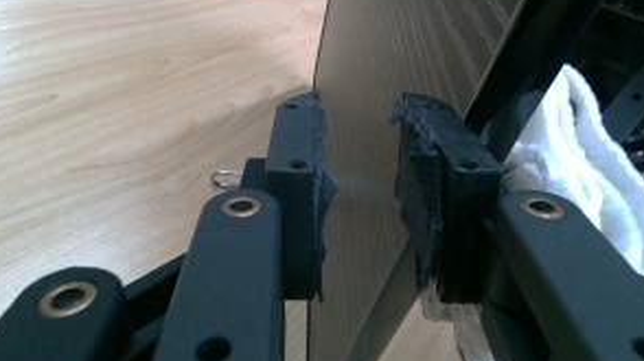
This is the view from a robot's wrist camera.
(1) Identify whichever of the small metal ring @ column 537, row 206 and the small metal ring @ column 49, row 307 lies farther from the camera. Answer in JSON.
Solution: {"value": "small metal ring @ column 537, row 206"}
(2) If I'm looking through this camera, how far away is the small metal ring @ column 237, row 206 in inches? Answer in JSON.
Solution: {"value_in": 3.6}
